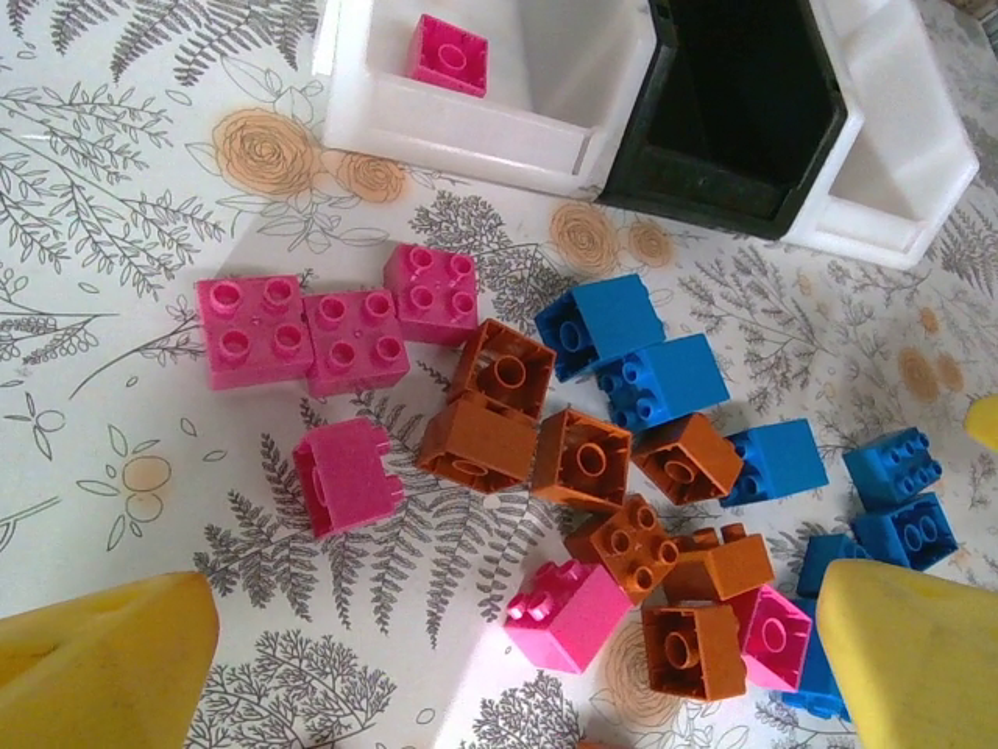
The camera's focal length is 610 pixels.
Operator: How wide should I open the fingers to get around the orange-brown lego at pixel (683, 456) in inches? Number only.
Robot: 1.5
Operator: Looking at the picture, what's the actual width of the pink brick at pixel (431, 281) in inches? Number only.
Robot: 1.2
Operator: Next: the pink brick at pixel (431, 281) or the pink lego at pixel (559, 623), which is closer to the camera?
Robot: pink lego
